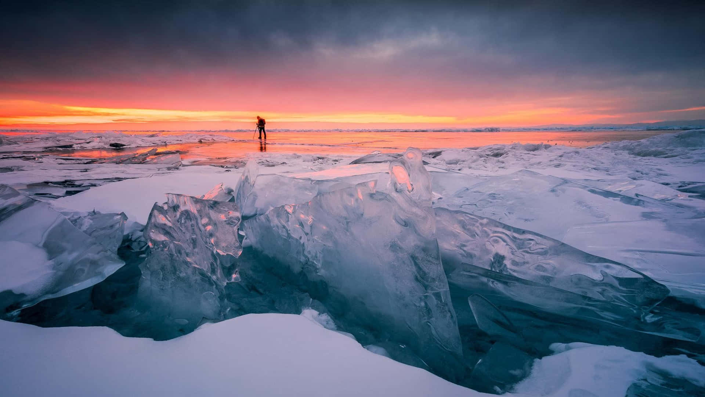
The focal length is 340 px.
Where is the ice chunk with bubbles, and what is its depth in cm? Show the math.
Position in the image: (538, 259)
Endpoints: (437, 229), (665, 295)
Span in the image = sqrt((665 - 437)^2 + (295 - 229)^2) = 237 px
Real span ≈ 105.0 cm
Depth = focal length * real span / span in the image = 340 * 105.0 / 237 = 150.6 cm
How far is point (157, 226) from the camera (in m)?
1.458
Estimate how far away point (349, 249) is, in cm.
146.0
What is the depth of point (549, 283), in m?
1.411
